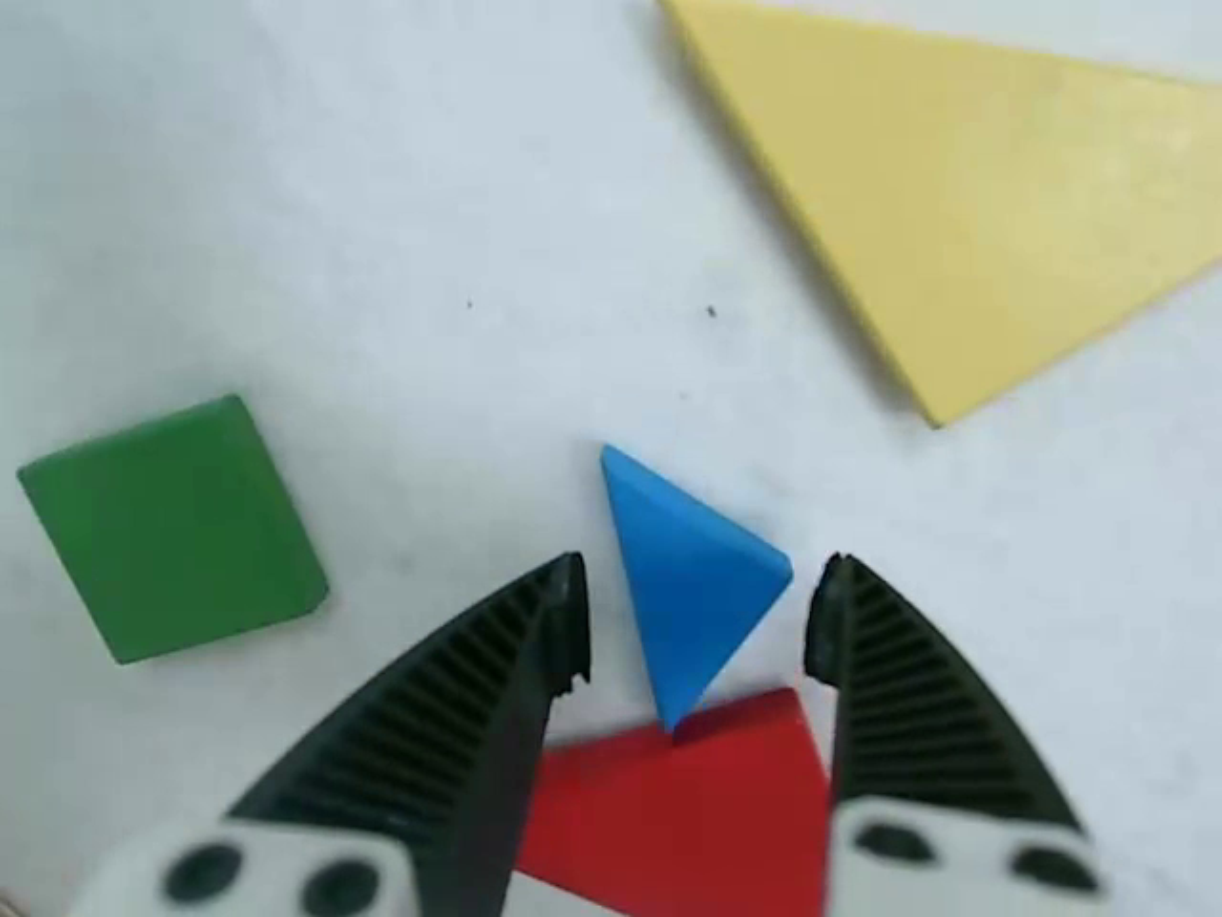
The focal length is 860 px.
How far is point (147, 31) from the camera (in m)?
0.117
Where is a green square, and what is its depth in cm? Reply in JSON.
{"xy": [170, 524], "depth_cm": 13.1}
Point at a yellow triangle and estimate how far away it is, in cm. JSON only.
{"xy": [955, 193], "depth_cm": 11.2}
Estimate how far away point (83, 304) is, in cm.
13.0
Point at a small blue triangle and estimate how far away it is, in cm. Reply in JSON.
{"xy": [690, 564], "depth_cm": 12.8}
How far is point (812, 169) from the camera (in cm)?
11.3
